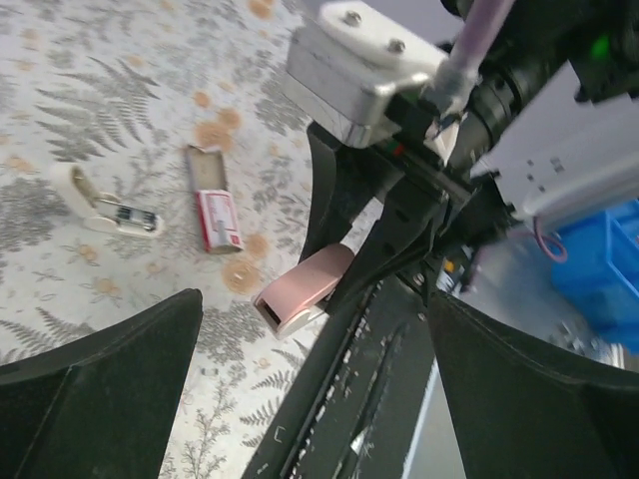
The TCP must translate sideways to align with the small staple box at (210,185), by 0.120 m to the left.
To be level with the small staple box at (210,185), the gripper must still advance 0.245 m.
